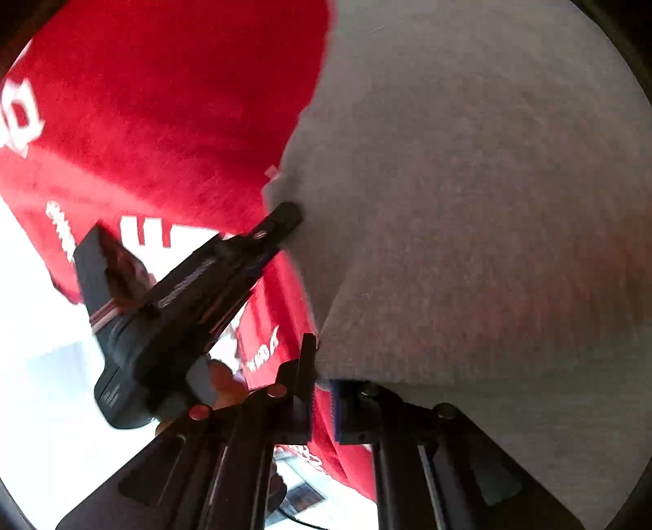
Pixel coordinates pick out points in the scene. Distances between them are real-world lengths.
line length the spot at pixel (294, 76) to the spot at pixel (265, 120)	2 inches.
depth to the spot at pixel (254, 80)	6 inches.
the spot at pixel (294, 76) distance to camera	6 inches.
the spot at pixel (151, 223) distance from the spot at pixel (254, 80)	12 inches.
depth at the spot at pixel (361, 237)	5 inches.
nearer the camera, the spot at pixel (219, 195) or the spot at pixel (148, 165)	The spot at pixel (148, 165).
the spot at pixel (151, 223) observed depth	13 inches.
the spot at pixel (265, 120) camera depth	7 inches.
